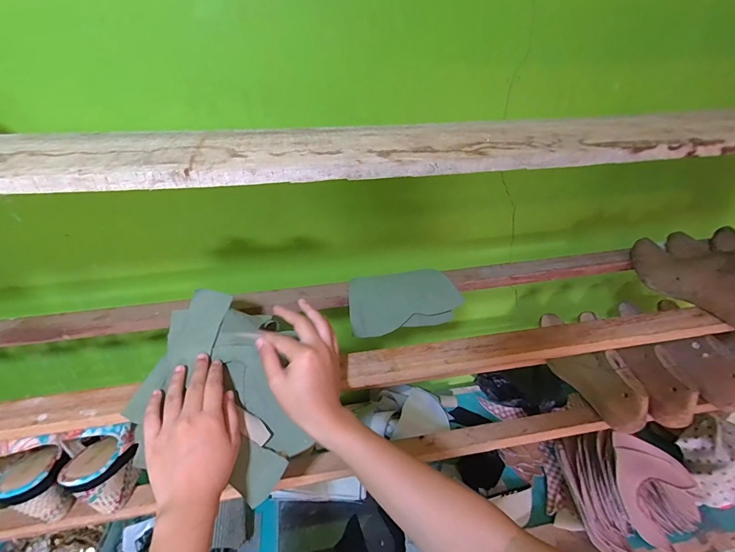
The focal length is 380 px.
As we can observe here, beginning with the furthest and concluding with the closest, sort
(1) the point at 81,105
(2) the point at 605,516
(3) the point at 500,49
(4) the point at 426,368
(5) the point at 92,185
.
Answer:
(2) the point at 605,516 → (3) the point at 500,49 → (1) the point at 81,105 → (4) the point at 426,368 → (5) the point at 92,185

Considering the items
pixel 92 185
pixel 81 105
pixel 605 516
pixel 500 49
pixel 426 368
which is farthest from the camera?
pixel 605 516

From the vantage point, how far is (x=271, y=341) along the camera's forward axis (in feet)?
1.331

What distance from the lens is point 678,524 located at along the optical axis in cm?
73.0

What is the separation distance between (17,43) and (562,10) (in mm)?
1069

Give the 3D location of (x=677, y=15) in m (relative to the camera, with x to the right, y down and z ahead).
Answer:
(0.406, -0.341, 0.501)

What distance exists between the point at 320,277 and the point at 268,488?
425 millimetres

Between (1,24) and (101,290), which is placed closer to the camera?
(1,24)

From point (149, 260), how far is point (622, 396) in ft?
2.712

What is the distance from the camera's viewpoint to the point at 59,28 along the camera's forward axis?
19.85 inches

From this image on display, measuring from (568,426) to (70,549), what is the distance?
0.846 m

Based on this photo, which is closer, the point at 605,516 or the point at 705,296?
the point at 705,296

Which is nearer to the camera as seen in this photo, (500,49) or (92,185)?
(92,185)

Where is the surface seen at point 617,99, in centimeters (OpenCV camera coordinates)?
(51.4, -36.3, 78.7)

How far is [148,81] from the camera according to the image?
21.73 inches

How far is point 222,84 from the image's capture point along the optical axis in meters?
0.565

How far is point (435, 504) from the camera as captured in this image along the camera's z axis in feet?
1.145

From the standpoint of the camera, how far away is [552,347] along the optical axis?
50.0 cm

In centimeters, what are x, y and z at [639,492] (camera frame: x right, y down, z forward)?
(54.0, 42.9, 75.7)

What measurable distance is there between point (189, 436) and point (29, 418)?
21.2 centimetres

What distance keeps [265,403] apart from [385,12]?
594mm

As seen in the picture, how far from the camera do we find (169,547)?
29.9cm

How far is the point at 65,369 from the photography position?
77.2 cm
